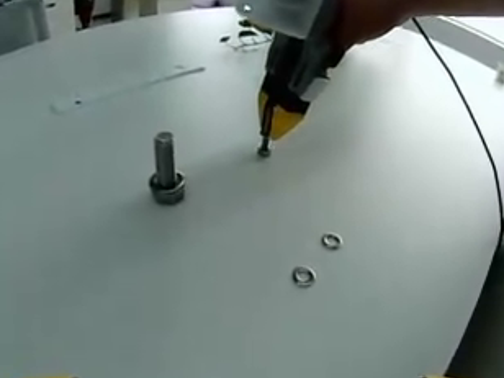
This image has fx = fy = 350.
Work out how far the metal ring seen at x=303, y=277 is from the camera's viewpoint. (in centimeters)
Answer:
27.7 cm
